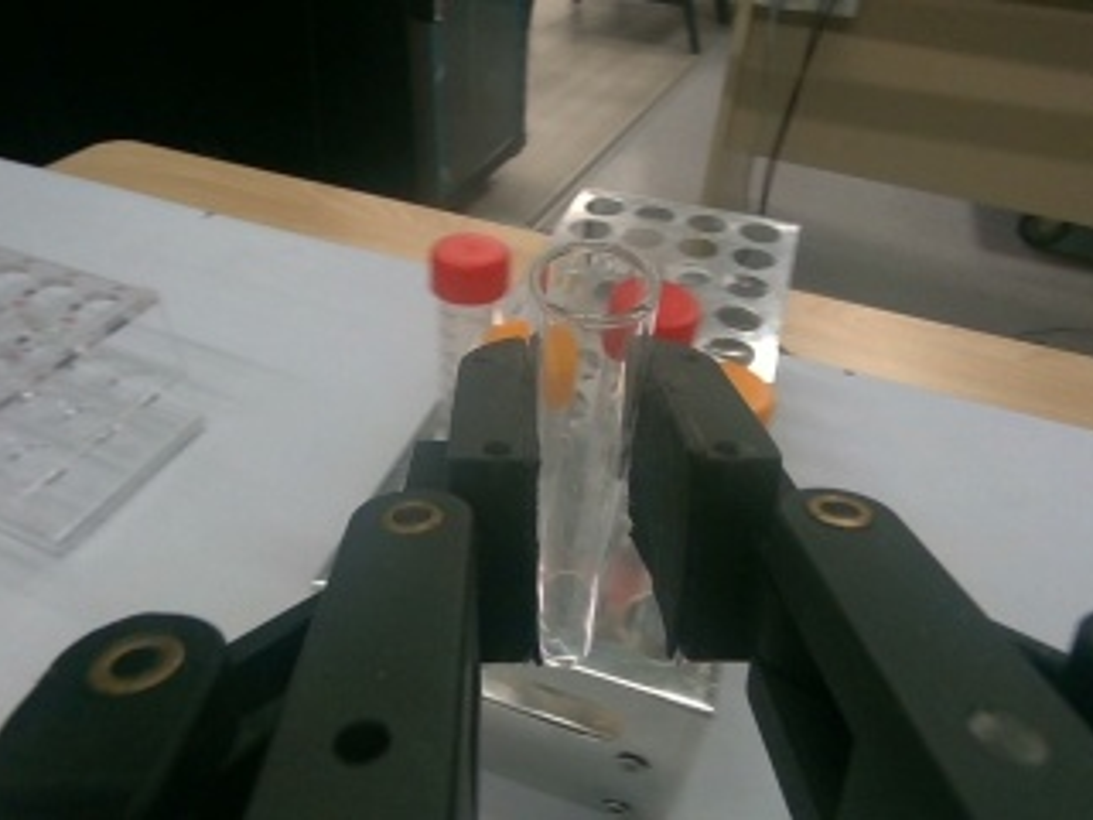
Query: Measure the width of the red cap at (473, 254) from the image. Measure in mm. Leave out the unit.
Result: 19
Query: Depth to the red cap at (473, 254), please. Measure in mm. Leave out the unit.
Result: 190
